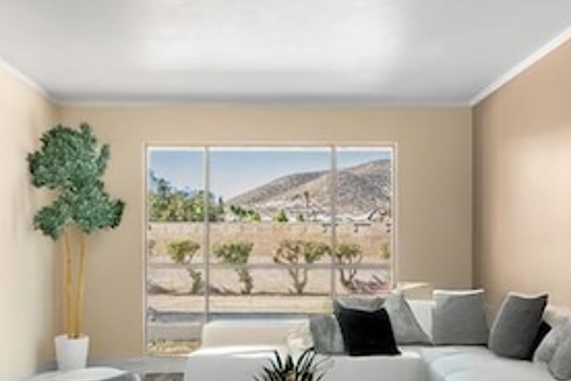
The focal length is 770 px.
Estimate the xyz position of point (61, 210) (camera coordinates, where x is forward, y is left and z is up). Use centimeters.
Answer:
(720, 211, -19)

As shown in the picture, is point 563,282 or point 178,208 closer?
point 563,282

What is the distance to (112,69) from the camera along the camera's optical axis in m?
6.72

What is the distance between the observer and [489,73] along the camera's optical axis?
7031 millimetres

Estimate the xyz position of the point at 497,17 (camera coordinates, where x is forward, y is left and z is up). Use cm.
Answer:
(534, -142, 114)

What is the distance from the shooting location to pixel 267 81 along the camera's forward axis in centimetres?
726

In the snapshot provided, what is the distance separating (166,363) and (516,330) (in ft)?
13.2

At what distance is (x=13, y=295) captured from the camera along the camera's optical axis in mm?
6648

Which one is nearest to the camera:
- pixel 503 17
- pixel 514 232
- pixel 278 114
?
pixel 503 17

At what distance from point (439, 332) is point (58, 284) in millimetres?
4084

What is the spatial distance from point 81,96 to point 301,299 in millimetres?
3125

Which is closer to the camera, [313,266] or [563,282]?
[563,282]

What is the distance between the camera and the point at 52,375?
498 centimetres

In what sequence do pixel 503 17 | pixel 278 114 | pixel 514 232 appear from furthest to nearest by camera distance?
1. pixel 278 114
2. pixel 514 232
3. pixel 503 17

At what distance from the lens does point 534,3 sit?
16.5 ft

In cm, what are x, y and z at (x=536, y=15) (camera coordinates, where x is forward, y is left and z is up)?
(531, -167, 114)

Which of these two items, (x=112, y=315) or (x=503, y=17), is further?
(x=112, y=315)

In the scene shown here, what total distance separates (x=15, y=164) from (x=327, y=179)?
3.25 m

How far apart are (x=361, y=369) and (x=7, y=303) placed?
310 cm

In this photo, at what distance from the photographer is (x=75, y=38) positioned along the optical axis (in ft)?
18.8

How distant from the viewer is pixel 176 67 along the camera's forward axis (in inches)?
262

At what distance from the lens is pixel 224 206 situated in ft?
27.4

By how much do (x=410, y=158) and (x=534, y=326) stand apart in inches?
134
